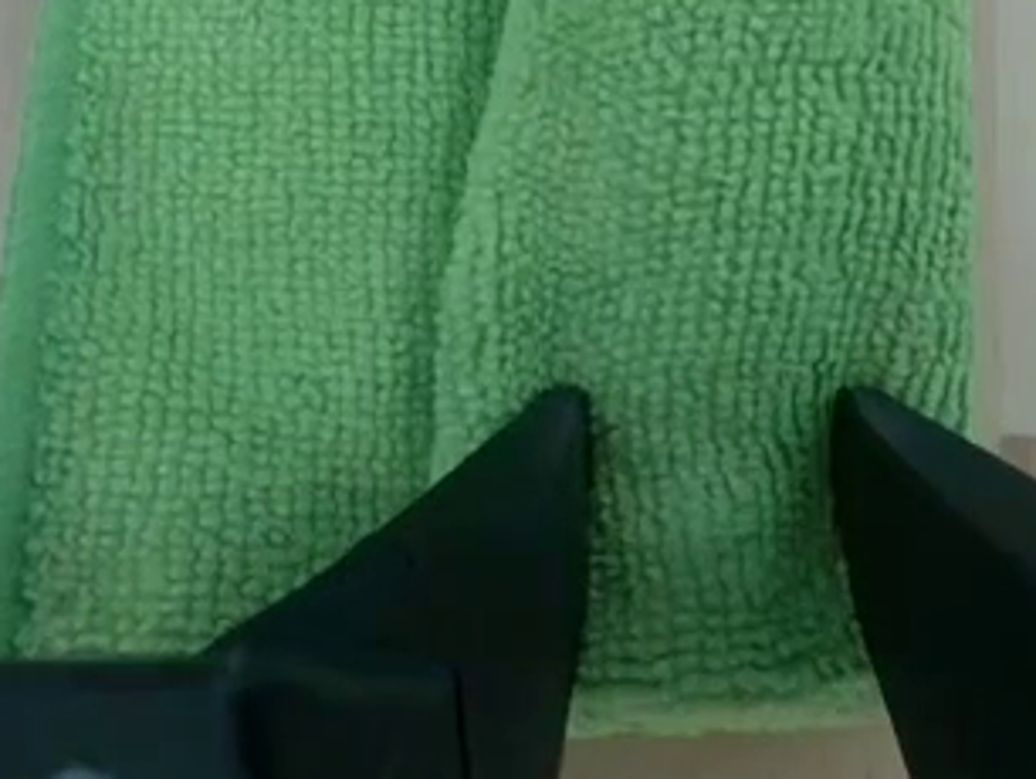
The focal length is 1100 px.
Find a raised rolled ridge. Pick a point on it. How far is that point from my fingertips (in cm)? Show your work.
Where the fingertips would meet: pixel (703, 445), depth ≈ 11.0 cm
Raised rolled ridge: pixel (763, 8), depth ≈ 10.7 cm
Forward = object depth − fingertip depth = 10.7 − 11.0 = -0.3 cm
Right of the fingertips ≈ 0.6 cm
Down from the fingertips ≈ -4.3 cm
Straight-line distance = √(forward² + right² + down²) = √((-0.3)² + 0.6² + (-4.3)²) = 4.4 cm
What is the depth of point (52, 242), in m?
0.114
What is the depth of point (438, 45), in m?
0.119
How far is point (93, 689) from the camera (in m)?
0.035
